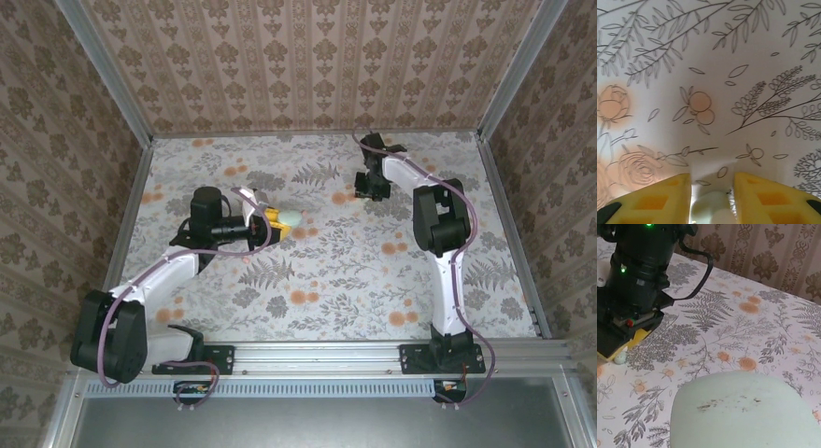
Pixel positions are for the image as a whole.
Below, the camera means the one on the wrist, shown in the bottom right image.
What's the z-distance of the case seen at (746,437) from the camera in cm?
6.8 cm.

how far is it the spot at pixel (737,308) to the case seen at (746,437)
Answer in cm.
53.2 cm.

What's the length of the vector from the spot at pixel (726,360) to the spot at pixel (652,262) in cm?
19.3 cm.

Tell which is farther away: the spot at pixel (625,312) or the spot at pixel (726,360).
The spot at pixel (726,360).

